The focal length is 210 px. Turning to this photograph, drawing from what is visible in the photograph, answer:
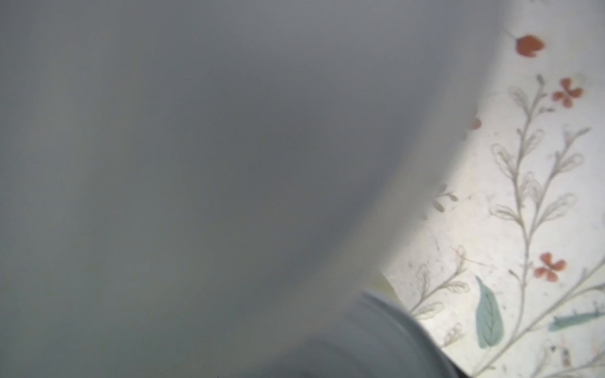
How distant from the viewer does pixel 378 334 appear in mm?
78

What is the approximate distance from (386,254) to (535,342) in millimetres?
84

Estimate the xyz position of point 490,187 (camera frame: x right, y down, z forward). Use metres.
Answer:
(0.093, 0.002, 0.099)

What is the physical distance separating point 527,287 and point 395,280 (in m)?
0.063

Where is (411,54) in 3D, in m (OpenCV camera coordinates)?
(0.054, -0.055, 0.096)

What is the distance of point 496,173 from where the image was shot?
3.89 inches

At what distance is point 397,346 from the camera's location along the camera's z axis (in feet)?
0.214

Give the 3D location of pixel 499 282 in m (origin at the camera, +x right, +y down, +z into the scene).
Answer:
(0.101, 0.045, 0.103)

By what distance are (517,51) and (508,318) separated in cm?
11.7

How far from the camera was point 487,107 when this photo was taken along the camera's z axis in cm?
9.7

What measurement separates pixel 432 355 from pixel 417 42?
0.141 metres

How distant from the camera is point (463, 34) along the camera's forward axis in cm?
9.4

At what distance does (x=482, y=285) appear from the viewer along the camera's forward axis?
103 millimetres

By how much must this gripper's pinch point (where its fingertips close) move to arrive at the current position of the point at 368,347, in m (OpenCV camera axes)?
(0.040, 0.027, 0.013)

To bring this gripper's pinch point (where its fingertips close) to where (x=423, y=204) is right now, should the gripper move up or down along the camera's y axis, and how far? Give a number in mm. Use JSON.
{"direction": "up", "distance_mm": 42}

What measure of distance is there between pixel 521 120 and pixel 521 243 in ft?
0.178

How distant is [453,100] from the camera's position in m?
0.097

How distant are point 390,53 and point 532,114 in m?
0.069

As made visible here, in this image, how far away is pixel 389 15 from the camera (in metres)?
0.095

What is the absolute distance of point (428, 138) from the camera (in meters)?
0.099

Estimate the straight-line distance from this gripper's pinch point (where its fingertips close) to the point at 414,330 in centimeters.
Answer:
6.6
